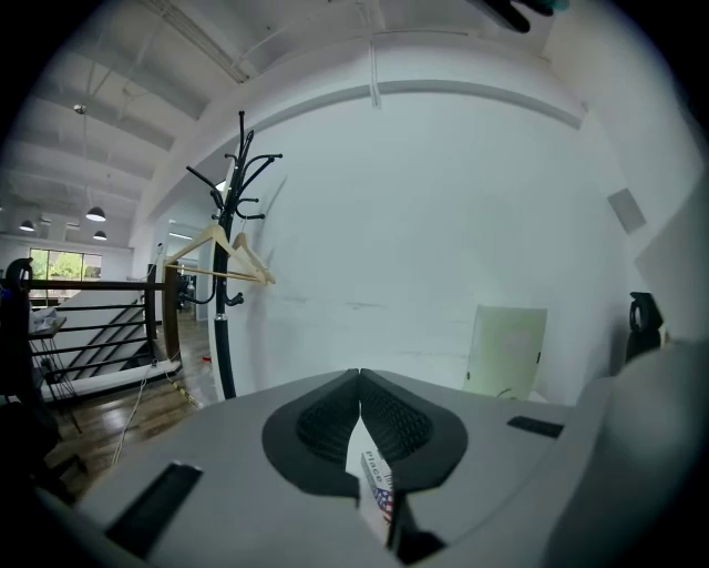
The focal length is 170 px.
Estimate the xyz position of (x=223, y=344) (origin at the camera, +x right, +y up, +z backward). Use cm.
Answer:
(-49.2, -21.8, -50.5)

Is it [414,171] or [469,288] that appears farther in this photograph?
[414,171]

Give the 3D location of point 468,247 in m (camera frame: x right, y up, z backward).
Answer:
(0.363, 0.122, -0.484)

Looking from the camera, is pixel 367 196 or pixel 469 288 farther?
pixel 367 196

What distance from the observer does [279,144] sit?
29.16 inches

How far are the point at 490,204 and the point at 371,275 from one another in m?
0.494

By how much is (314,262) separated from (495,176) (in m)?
0.773

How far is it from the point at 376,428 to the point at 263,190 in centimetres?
101.9

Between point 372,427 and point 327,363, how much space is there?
0.580m

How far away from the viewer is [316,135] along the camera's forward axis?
67.1cm

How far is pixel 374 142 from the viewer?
584 millimetres

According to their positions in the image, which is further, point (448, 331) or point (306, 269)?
point (306, 269)

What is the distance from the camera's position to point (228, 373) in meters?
0.512

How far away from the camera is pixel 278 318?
685 millimetres

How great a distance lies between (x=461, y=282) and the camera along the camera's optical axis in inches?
19.21

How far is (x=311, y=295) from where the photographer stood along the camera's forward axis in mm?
638

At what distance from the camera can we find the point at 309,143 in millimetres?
678
